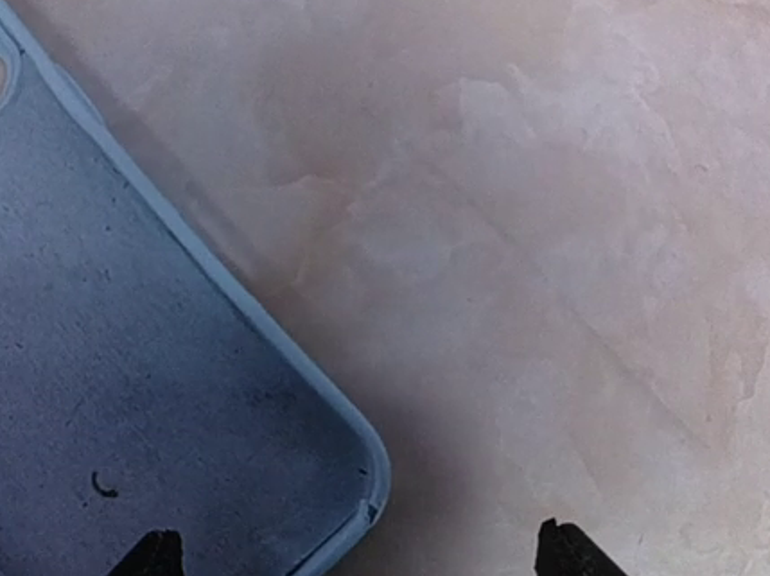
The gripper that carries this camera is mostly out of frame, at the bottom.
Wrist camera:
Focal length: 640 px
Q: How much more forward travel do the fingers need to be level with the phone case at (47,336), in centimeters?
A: 2.9 centimetres
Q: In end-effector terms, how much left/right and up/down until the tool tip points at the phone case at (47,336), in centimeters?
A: Left: 5.9 centimetres / up: 2.4 centimetres
